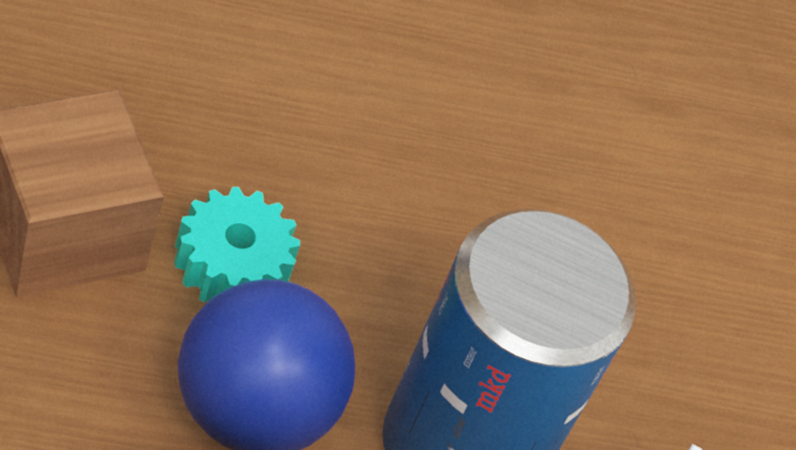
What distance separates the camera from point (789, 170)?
976 mm

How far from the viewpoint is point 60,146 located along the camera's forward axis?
82.2cm

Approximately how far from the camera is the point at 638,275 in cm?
92.1

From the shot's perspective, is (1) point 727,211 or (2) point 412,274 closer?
(2) point 412,274

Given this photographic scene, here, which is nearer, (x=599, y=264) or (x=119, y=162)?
(x=599, y=264)

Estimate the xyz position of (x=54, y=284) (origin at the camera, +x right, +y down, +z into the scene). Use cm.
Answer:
(-13.4, 2.3, 84.4)

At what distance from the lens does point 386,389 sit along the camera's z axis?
85.7cm

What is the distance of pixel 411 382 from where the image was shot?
79.9 cm

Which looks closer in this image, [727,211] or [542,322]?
[542,322]

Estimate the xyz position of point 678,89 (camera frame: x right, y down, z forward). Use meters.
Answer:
(0.129, -0.062, 0.989)

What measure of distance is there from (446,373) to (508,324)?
0.042 m

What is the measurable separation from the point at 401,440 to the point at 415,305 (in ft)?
0.274

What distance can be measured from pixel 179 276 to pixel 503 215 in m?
0.162

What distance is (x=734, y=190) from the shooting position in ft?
3.153

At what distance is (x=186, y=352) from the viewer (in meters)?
0.796

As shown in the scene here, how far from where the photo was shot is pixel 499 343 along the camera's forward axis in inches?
29.00

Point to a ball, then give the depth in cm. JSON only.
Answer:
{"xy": [267, 367], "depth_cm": 77.7}
